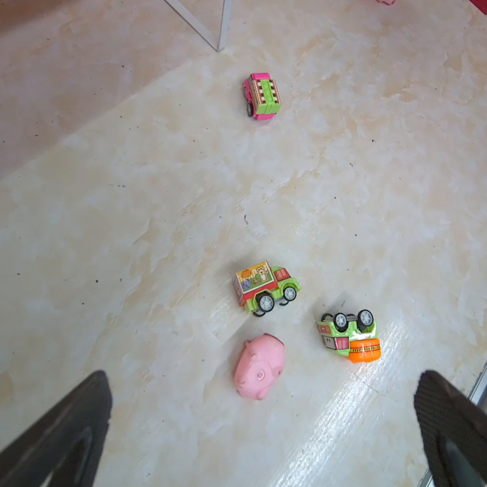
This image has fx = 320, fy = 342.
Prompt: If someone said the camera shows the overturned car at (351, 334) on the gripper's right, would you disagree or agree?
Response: Agree

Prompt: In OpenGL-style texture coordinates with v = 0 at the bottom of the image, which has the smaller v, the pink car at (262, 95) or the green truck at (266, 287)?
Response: The green truck

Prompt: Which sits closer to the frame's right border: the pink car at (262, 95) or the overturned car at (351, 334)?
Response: The overturned car

